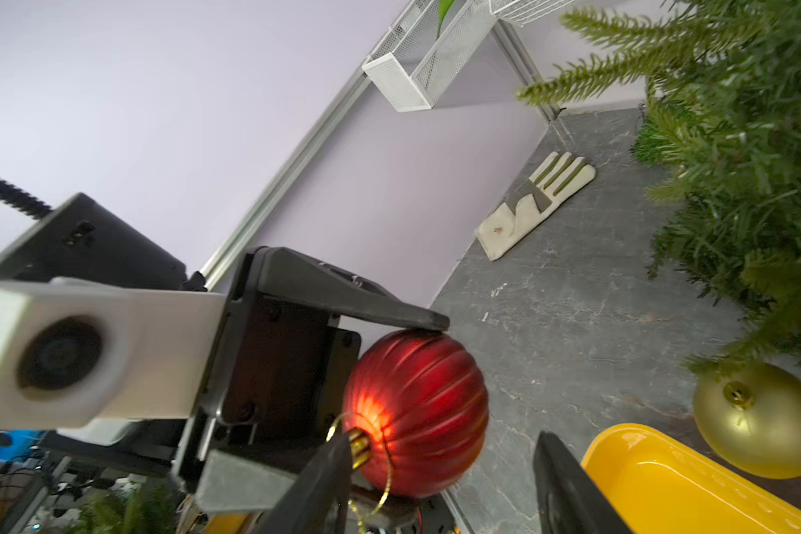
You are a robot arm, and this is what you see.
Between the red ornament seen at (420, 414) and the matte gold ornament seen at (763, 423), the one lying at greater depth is the matte gold ornament.
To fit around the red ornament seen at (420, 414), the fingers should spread 2.0 inches.
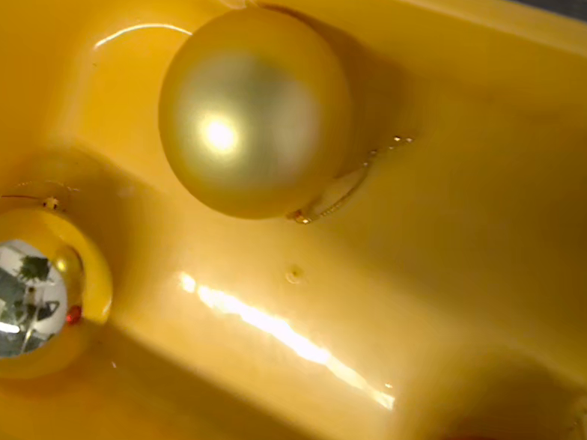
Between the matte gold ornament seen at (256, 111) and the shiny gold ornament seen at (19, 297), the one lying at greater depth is the shiny gold ornament.
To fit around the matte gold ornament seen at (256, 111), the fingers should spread 2.2 inches.
